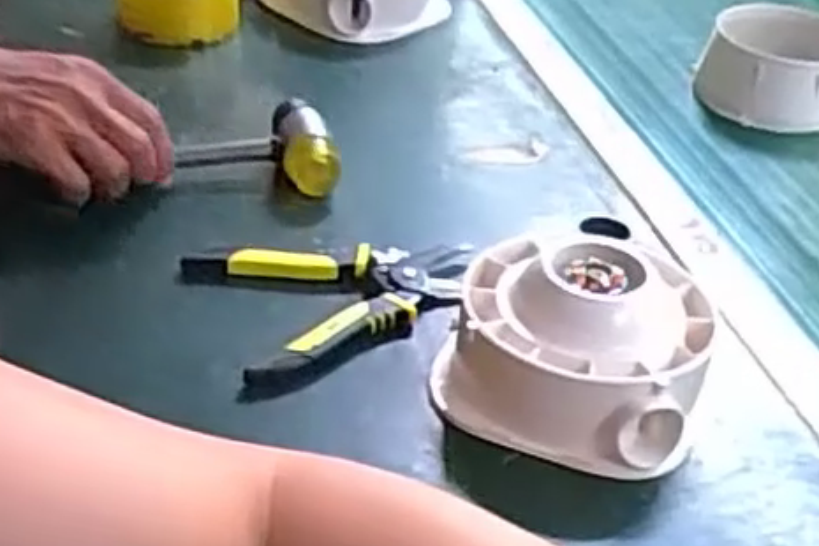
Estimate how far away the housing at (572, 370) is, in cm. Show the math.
Edge pixels: (460, 308), (703, 388)
Actual size ≈ 12.9 cm
Apparent size = √((703 − 460)² + (388 − 308)²) = 256 px
Focal length ≈ 1160 px
Depth = focal length × actual size ÷ apparent size = 1160 × 12.9 ÷ 256 = 58.5 cm
